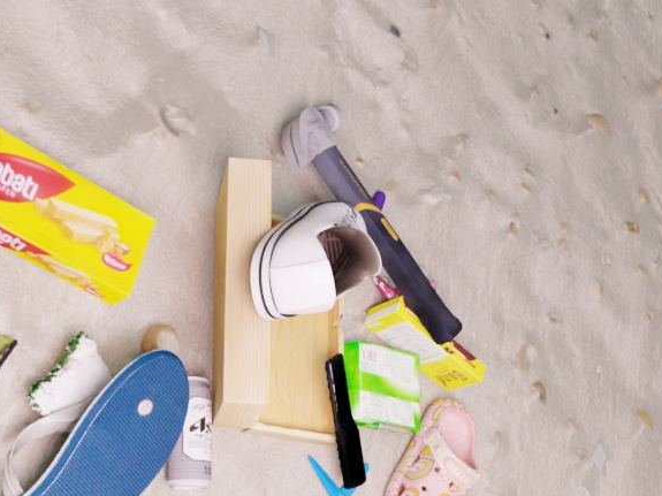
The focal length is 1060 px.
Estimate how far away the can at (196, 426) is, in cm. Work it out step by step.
Edge pixels: (191, 376), (188, 489)
Physical size parallel to the image plane ≈ 11.2 cm
Apparent size = √((191 - 188)² + (489 - 376)²) = 113 px
Distance from the camera = focal length · physical size / apparent size = 1060 · 11.2 / 113 = 105.1 cm
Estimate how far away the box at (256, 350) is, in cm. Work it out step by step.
Edge pixels: (270, 161), (267, 435)
Physical size parallel to the image plane ≈ 28.8 cm
Apparent size = √((270 - 267)² + (435 - 161)²) = 274 px
Distance from the camera = focal length · physical size / apparent size = 1060 · 28.8 / 274 = 111.4 cm
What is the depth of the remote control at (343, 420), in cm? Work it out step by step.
Edge pixels: (332, 356), (356, 487)
Physical size parallel to the image plane ≈ 14.2 cm
Apparent size = √((356 - 332)² + (487 - 356)²) = 133 px
Distance from the camera = focal length · physical size / apparent size = 1060 · 14.2 / 133 = 113.2 cm
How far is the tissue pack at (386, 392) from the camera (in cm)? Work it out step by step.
Edge pixels: (382, 345), (382, 429)
Physical size parallel to the image plane ≈ 9.6 cm
Apparent size = 429 - 345 = 84 px
Distance from the camera = focal length · physical size / apparent size = 1060 · 9.6 / 84 = 121.1 cm
